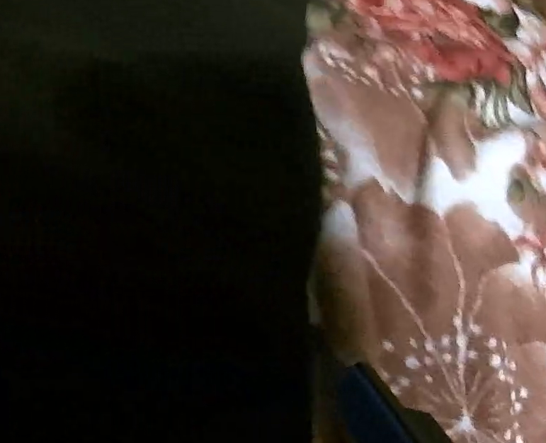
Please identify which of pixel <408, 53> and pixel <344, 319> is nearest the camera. pixel <344, 319>
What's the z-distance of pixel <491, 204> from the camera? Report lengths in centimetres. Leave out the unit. 22.5
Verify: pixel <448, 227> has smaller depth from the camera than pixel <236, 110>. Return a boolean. false
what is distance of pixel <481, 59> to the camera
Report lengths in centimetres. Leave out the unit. 27.5
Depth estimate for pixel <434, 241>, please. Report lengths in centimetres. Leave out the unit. 20.3
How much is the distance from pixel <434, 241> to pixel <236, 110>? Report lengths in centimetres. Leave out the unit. 11.2
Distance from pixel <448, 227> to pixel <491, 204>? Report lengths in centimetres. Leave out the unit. 4.1
